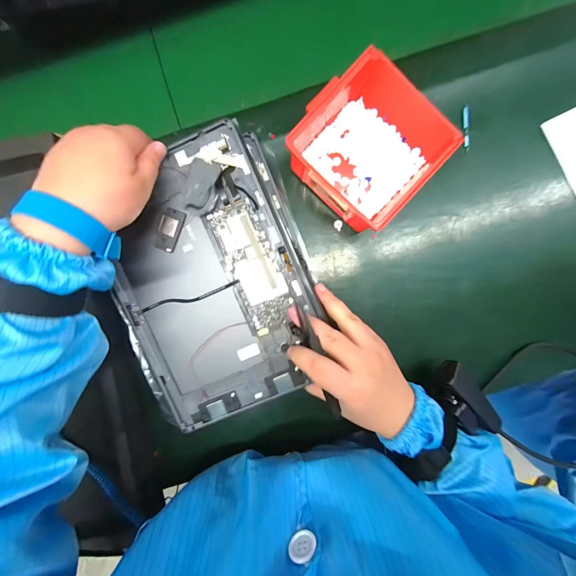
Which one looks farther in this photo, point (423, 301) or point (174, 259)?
point (423, 301)

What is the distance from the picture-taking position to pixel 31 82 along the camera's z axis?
1.154 feet

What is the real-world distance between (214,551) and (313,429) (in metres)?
0.156

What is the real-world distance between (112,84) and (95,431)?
406 mm

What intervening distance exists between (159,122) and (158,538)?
426 mm

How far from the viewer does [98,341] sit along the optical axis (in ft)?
0.759

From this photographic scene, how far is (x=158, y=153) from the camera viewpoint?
0.247m

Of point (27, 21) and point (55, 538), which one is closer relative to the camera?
point (55, 538)

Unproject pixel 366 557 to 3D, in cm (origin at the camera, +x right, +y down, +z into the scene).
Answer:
(5.4, 18.4, 19.3)

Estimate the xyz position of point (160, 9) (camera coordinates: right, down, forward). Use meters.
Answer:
(-0.142, -0.310, 0.315)

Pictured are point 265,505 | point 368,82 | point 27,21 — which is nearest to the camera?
point 265,505

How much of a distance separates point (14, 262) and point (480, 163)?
44.2cm

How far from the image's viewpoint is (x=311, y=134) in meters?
0.308

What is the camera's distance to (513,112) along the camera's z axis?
12.29 inches

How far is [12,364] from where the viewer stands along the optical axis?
18.2cm

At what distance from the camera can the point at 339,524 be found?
0.696 ft

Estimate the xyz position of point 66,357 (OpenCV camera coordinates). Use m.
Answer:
(-0.162, 0.051, 0.207)

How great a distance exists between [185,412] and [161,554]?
106 millimetres

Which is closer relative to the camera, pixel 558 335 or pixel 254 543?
pixel 254 543

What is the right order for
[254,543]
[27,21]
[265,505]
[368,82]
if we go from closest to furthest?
[254,543] → [265,505] → [368,82] → [27,21]

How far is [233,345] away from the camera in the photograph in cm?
27.7

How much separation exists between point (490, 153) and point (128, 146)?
0.377m

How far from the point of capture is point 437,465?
25.1 centimetres
